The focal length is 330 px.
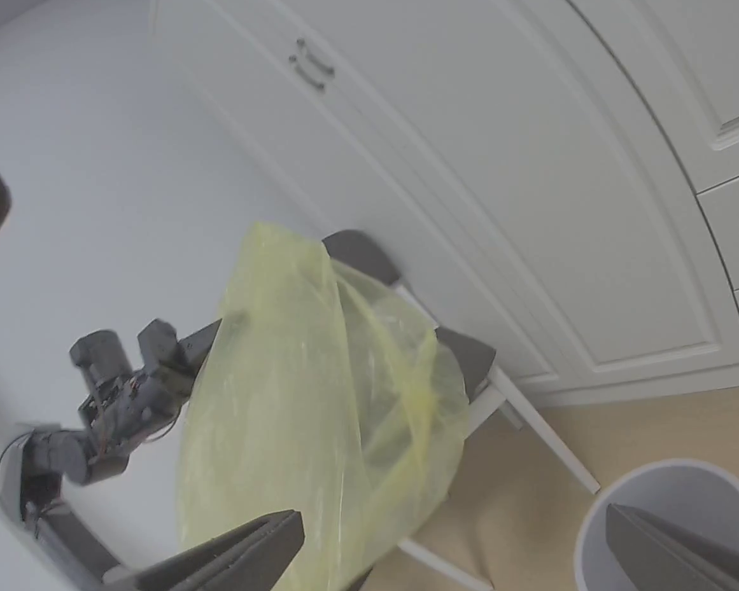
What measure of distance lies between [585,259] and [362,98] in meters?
0.519

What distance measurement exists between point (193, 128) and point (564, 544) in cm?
150.8

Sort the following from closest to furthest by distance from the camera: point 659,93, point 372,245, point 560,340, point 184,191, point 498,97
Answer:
point 659,93
point 498,97
point 560,340
point 372,245
point 184,191

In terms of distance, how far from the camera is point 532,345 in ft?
2.385

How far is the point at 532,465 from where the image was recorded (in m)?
0.721

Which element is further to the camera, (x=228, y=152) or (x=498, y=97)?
(x=228, y=152)

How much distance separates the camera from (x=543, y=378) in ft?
2.542

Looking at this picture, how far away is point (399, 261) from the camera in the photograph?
852 millimetres

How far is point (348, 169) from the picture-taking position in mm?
760

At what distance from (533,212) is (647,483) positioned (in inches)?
18.64

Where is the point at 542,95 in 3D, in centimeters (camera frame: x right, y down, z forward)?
(23.2, -30.2, 40.2)

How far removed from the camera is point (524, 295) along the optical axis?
654 mm

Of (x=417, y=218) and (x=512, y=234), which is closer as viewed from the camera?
(x=512, y=234)

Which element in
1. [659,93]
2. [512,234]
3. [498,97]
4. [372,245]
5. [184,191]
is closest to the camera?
[659,93]

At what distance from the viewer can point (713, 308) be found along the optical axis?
366 millimetres

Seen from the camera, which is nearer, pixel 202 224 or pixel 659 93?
pixel 659 93

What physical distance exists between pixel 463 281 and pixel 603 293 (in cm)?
31.9

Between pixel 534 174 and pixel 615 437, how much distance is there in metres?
0.622

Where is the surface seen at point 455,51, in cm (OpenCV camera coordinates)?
(11.2, -38.4, 44.4)

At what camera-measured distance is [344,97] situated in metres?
0.635

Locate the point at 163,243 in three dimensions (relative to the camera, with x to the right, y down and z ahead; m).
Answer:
(-0.610, -0.164, 0.928)

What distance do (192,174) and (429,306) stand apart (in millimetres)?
825

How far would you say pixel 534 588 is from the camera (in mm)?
432
